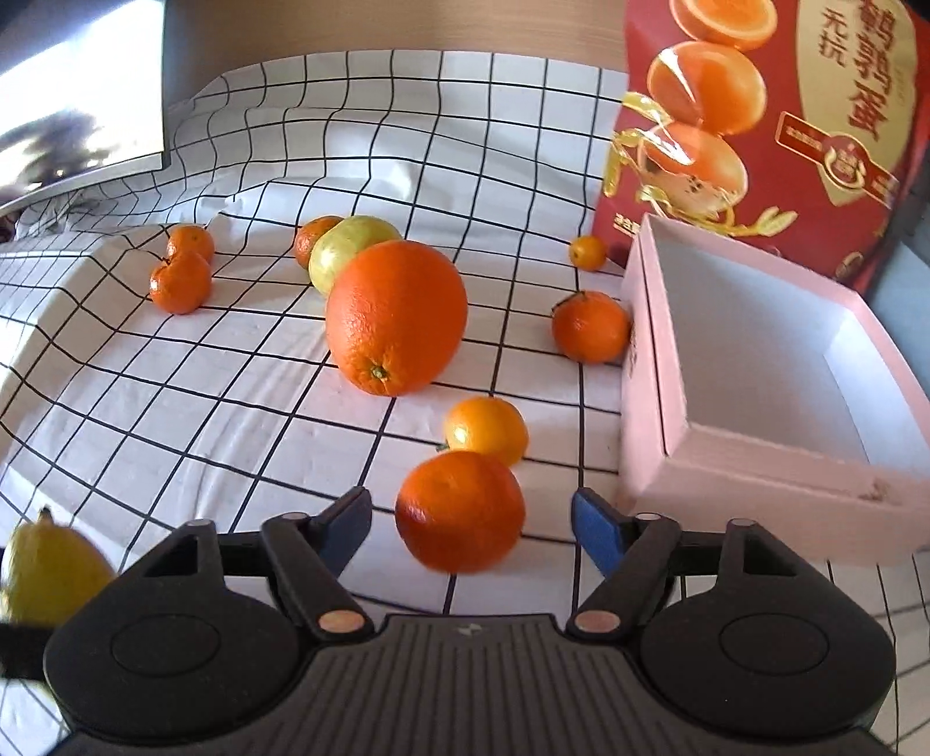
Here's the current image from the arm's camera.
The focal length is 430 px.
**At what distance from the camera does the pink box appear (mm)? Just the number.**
228

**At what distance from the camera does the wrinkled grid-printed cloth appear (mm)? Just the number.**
191

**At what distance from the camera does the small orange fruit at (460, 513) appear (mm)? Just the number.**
137

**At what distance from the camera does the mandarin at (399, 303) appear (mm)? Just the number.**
179

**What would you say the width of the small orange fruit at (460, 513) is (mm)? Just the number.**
45

